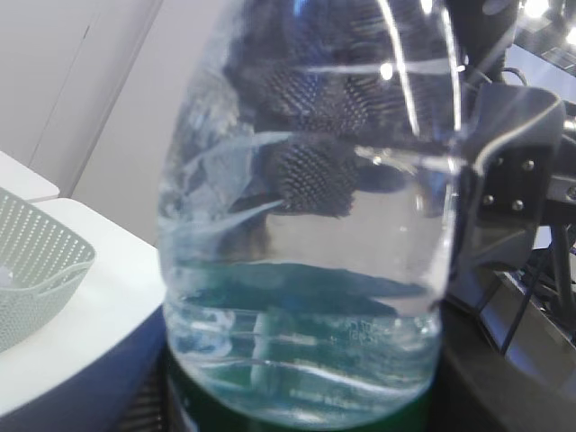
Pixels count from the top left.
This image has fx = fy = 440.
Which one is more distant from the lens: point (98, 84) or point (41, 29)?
point (98, 84)

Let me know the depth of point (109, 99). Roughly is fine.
about 1.9 m

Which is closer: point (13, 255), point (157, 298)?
point (13, 255)

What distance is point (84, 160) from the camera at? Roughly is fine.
about 1.9 m

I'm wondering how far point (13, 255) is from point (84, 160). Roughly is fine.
about 1.6 m

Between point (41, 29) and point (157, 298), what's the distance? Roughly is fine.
about 1.1 m

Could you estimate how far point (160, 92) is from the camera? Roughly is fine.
about 1.9 m

